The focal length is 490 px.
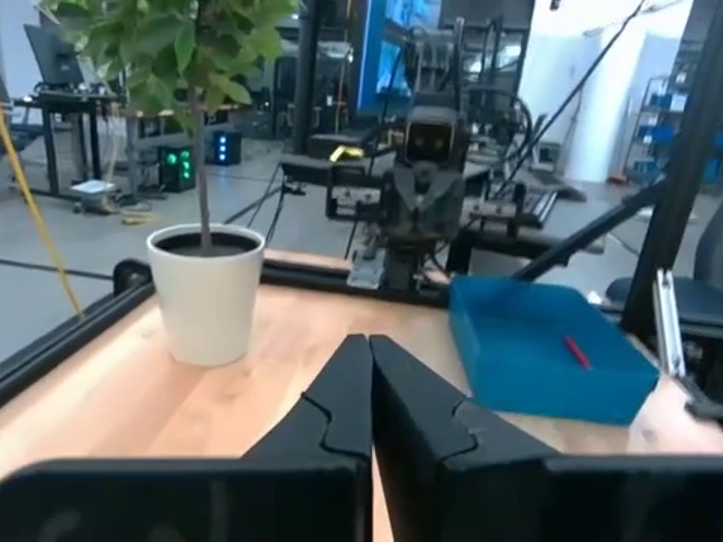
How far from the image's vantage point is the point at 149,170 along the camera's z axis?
4800 mm

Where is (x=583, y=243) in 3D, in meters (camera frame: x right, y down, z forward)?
(0.322, -0.040, 0.733)

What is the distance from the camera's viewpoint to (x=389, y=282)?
79.8 cm

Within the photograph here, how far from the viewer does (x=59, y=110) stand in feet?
12.443

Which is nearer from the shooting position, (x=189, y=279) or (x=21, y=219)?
(x=189, y=279)

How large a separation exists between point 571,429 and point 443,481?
0.520 m

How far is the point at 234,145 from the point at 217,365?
538.5cm

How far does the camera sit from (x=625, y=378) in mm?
505

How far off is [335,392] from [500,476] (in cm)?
3.5

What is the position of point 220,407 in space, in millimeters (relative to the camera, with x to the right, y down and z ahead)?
(-143, 138, 482)

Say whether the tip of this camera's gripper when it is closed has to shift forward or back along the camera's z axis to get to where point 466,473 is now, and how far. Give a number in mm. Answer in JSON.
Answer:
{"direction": "back", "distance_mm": 56}

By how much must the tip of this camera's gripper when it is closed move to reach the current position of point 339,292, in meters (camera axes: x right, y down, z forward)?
(-0.039, 0.015, 0.680)

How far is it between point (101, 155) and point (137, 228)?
1.350 metres

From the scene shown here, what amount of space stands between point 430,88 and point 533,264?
0.996 ft

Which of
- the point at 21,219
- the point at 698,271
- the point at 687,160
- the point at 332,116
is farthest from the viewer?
the point at 21,219

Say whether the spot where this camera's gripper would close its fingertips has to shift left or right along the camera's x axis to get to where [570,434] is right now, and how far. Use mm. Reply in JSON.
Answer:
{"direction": "right", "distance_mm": 209}

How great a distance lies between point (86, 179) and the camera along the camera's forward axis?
4.426m

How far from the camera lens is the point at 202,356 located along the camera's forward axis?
0.539 metres

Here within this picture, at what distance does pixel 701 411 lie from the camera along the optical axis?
22.40 inches

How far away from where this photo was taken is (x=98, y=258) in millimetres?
3087

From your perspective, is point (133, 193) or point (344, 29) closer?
point (344, 29)

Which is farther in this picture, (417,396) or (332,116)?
(332,116)

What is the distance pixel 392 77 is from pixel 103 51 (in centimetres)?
87.5

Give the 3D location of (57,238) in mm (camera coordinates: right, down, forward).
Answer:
(-2185, -234, 3342)

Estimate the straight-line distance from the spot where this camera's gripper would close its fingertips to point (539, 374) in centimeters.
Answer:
42.7

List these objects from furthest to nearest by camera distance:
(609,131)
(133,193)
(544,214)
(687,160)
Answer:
(609,131) > (133,193) > (544,214) > (687,160)

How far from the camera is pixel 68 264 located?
2929 millimetres
